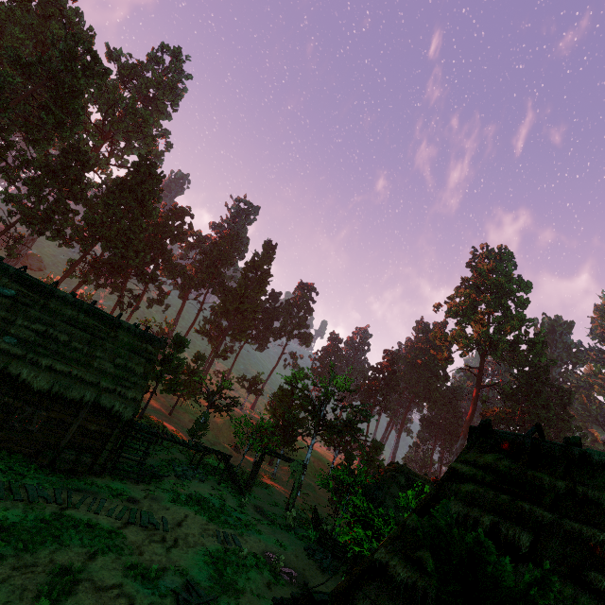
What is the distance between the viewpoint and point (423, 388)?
65.4 meters

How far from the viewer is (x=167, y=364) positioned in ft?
93.8

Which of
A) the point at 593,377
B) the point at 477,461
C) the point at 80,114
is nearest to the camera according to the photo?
the point at 477,461

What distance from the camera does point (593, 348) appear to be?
78250 millimetres

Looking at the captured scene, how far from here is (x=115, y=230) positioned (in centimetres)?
4128

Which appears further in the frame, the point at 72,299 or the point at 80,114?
the point at 80,114

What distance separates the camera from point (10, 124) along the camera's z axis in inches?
1474

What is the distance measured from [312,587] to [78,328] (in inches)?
709

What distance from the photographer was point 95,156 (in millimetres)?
46688

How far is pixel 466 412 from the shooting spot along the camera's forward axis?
7888cm

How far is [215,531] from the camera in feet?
48.3

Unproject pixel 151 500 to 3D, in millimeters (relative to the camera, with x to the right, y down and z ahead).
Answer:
(-7656, 10056, 15359)

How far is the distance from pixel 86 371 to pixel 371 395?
179ft

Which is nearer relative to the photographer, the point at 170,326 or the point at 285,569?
the point at 285,569

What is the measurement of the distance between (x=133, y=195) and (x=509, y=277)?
66820 millimetres

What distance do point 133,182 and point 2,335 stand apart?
33.4 m

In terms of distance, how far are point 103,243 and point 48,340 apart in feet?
89.9

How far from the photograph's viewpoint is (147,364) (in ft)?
64.1

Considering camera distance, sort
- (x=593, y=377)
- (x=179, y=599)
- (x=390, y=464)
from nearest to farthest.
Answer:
(x=179, y=599)
(x=390, y=464)
(x=593, y=377)

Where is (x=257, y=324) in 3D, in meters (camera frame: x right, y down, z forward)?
(-9.23, 4.56, 62.16)

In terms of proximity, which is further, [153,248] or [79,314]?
[153,248]

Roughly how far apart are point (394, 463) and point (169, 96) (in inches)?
3046

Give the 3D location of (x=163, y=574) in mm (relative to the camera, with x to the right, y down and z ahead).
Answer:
(-4728, 9216, 10258)
